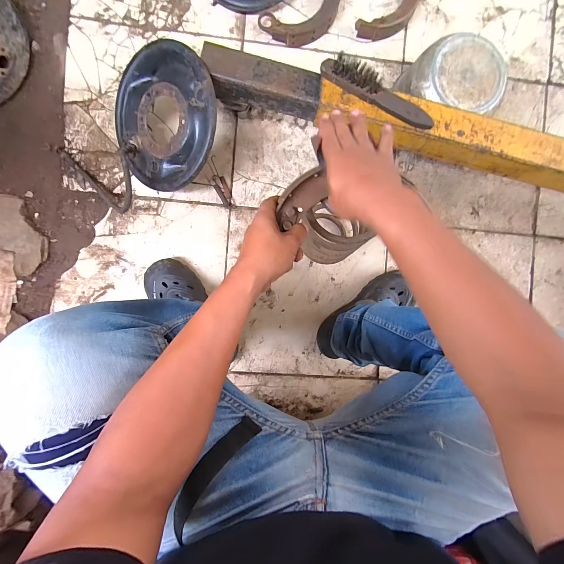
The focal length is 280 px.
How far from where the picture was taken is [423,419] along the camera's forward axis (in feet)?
1.040

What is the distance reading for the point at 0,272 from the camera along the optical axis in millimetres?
629

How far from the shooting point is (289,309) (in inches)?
27.53

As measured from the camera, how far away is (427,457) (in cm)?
31.0

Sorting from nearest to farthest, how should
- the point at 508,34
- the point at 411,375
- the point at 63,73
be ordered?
the point at 411,375 < the point at 63,73 < the point at 508,34

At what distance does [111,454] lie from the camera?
20.0cm

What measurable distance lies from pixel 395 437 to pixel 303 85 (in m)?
0.590

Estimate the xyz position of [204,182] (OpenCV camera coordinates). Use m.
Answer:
(-0.187, -0.239, 0.673)

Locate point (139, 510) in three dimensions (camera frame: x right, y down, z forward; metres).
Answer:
(-0.099, 0.158, 0.193)

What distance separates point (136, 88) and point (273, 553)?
2.578 ft

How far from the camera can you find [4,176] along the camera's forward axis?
654 mm

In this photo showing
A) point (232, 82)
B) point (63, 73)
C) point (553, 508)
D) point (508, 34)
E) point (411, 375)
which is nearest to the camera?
point (553, 508)

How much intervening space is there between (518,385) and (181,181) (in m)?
0.600

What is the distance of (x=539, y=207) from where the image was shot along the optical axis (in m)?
0.740

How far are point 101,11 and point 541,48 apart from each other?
1076 millimetres

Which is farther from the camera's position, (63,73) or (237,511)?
(63,73)

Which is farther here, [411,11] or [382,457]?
[411,11]

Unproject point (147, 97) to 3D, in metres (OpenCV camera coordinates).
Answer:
(-0.277, -0.381, 0.579)

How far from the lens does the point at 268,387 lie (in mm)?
696

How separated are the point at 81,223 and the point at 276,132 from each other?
51.5 cm

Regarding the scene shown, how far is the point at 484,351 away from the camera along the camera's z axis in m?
0.214

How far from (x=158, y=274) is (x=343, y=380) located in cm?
51.3

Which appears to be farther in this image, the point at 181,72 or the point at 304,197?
the point at 181,72
